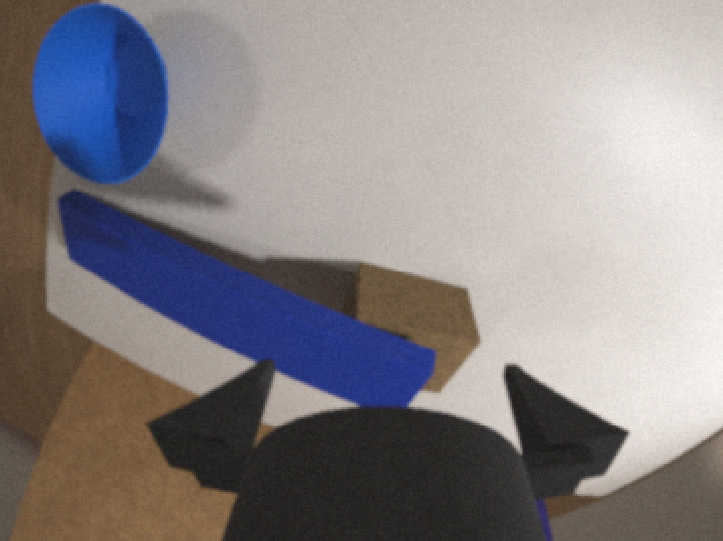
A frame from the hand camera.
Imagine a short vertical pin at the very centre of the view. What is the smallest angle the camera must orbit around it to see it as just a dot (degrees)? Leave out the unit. 39
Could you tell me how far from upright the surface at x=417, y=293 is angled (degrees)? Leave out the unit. 0
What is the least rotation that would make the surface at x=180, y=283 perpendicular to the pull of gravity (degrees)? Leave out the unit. 13
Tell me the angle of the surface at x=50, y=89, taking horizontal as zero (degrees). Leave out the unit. 60
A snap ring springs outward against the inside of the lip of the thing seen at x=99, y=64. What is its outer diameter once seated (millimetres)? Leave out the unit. 82
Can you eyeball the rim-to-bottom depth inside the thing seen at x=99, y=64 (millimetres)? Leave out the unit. 35
